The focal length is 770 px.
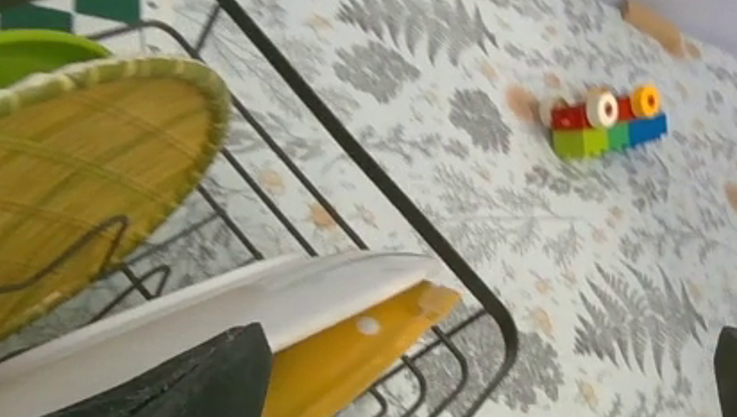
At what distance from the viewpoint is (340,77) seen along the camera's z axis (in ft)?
1.83

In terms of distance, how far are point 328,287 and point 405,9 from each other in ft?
1.48

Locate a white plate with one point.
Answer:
[181,328]

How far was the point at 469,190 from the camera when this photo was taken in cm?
55.6

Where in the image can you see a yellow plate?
[353,346]

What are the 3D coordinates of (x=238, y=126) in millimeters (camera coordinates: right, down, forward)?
(-77, -50, 495)

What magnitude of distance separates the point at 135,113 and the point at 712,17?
753 millimetres

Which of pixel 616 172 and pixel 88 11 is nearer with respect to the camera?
pixel 88 11

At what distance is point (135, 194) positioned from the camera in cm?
35.8

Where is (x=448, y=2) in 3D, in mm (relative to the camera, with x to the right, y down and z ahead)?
(70, -176, 666)

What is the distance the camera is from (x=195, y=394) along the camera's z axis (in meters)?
0.12

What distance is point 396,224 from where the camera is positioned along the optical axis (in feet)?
1.67

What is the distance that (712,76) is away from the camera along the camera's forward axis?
83.5 cm

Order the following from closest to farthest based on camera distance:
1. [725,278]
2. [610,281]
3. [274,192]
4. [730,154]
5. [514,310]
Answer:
[274,192] → [514,310] → [610,281] → [725,278] → [730,154]

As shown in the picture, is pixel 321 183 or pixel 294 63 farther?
pixel 294 63

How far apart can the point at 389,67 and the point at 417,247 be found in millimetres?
156

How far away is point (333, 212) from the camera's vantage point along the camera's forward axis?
19.14 inches

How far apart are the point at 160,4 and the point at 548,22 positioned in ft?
1.22

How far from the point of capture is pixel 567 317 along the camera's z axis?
0.53m
